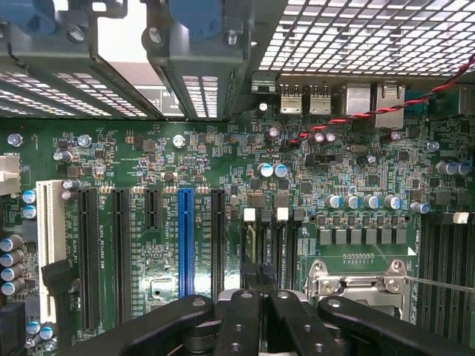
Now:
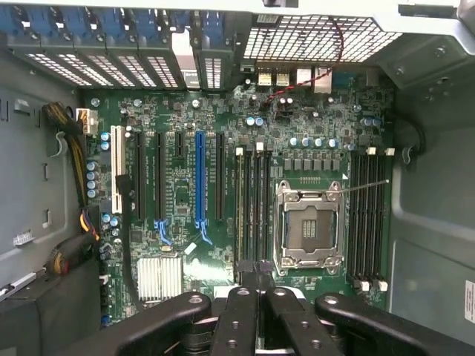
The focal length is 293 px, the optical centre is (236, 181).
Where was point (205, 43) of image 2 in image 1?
[180, 44]
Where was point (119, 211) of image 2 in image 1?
[52, 320]
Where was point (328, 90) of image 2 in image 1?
[398, 122]
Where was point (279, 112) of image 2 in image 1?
[313, 155]
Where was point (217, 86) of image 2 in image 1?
[212, 114]
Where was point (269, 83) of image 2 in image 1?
[299, 110]
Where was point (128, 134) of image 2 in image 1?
[66, 194]
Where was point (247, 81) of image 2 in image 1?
[262, 106]
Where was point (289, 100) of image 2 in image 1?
[330, 137]
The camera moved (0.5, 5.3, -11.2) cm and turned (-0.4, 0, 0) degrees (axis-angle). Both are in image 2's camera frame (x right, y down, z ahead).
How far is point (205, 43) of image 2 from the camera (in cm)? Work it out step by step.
In image 1: (180, 44)
Lens distortion: small
Without the rotation = (180, 44) rotated by (0.4, 0, 0) degrees = (180, 41)
Shift in x = 180 - 205 = -25 px
Pixels from centre = 180 - 236 = -56 px
Depth = (focal length × move right - pixels from centre × move ahead) / shift = (293 × 0.5 - (-56) × (-11.2)) / (-25) = (146.5 - 627.2) / (-25) = -480.7 / (-25) = 19.2 cm
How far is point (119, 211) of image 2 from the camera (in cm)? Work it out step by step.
In image 1: (52, 320)
Lens distortion: small
Without the rotation = (52, 320) rotated by (0.4, 0, 0) degrees = (53, 318)
Shift in y = 318 - 211 = 107 px
Pixels from centre = 318 - 181 = 137 px
Depth = (focal length × move down - pixels from centre × move ahead) / shift = (293 × 5.3 - 137 × (-11.2)) / 107 = (1552.9 - (-1534.4)) / 107 = 3087.3 / 107 = 28.9 cm
